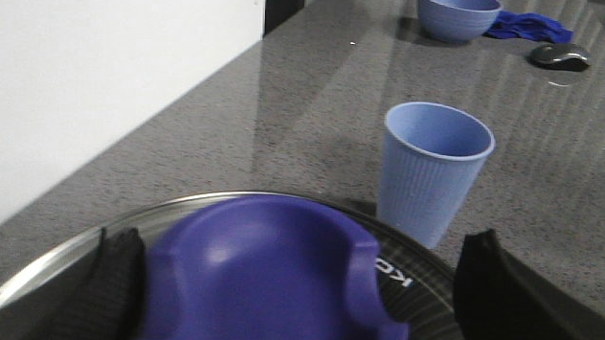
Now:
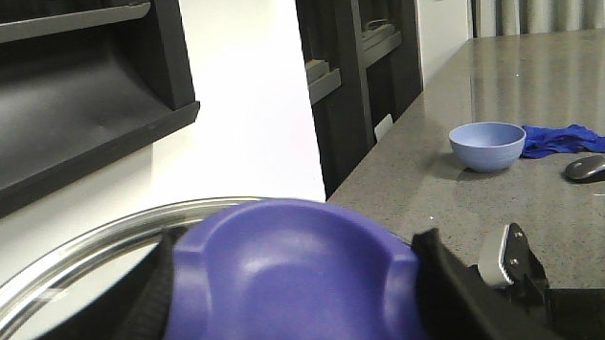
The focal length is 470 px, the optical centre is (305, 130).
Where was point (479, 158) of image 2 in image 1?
[446, 21]
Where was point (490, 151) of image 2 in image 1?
[461, 15]
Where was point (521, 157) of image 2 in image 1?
[484, 34]
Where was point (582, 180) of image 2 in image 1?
[548, 65]
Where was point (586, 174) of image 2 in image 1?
[552, 60]
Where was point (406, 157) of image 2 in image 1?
[357, 12]
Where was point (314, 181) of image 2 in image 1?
[255, 5]
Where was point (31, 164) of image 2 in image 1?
out of view
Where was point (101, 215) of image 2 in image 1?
out of view
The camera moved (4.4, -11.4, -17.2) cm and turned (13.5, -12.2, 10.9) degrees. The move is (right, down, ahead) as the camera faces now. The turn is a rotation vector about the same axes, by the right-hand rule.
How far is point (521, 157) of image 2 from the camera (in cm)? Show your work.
Same point in image 1: (484, 34)
Lens distortion: small
With the camera's turn undone = (484, 34) rotated by (-13.5, 12.2, -10.9) degrees = (589, 97)
Shift in x = 589 - 521 = 68 px
Pixels from centre = 589 - 305 = 284 px
Depth = (focal length × move right - pixels from centre × move ahead) / shift = (470 × 4.4 - 284 × (-17.2)) / 68 = (2068 - (-4884.8)) / 68 = 6952.8 / 68 = 102.2 cm
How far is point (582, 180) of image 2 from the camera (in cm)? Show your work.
Same point in image 1: (548, 65)
Lens distortion: small
With the camera's turn undone = (548, 65) rotated by (-13.5, 12.2, -10.9) degrees = (677, 114)
Shift in x = 677 - 582 = 95 px
Pixels from centre = 677 - 305 = 372 px
Depth = (focal length × move right - pixels from centre × move ahead) / shift = (470 × 4.4 - 372 × (-17.2)) / 95 = (2068 - (-6398.4)) / 95 = 8466.4 / 95 = 89.1 cm
